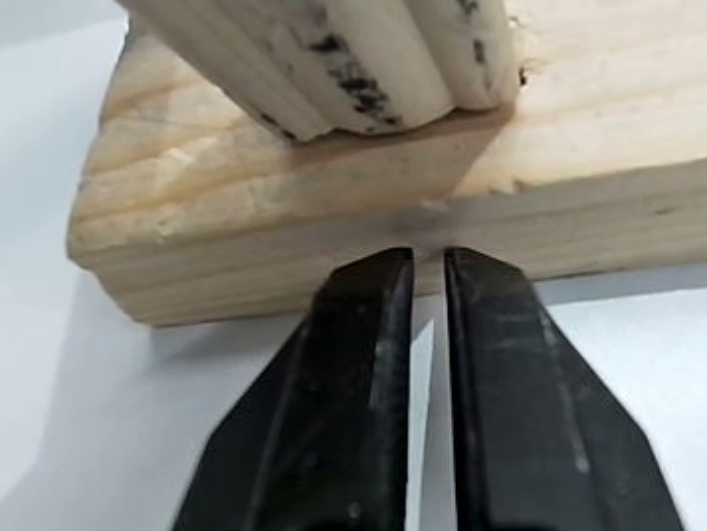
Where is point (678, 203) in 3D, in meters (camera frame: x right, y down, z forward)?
(0.048, -0.009, 0.083)

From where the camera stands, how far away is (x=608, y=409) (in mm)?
60

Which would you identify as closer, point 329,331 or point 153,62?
point 329,331

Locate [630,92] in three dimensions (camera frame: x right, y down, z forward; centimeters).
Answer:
(4.1, -2.6, 8.3)

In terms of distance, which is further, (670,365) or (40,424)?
(40,424)

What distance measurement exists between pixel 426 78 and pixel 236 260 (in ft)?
0.14

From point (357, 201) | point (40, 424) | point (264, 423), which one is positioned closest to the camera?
point (264, 423)

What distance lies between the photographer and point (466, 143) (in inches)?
3.47

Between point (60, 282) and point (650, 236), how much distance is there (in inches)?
4.48

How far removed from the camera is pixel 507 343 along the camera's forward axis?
6.7cm

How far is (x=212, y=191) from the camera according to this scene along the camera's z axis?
0.325 ft

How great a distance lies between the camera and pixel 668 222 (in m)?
0.09

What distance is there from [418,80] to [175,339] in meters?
0.07

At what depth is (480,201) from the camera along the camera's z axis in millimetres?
85

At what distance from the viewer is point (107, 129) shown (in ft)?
0.37

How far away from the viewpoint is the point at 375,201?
0.09 meters

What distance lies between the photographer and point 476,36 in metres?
0.07

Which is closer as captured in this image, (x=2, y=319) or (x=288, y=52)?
(x=288, y=52)

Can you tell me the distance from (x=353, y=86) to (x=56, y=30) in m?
0.13

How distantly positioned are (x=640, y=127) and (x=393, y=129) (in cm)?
3.6

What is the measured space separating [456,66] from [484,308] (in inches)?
1.30

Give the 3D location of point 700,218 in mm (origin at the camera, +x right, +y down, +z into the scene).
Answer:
(53, -7, 86)

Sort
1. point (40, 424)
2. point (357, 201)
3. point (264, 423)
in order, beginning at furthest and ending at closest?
1. point (40, 424)
2. point (357, 201)
3. point (264, 423)
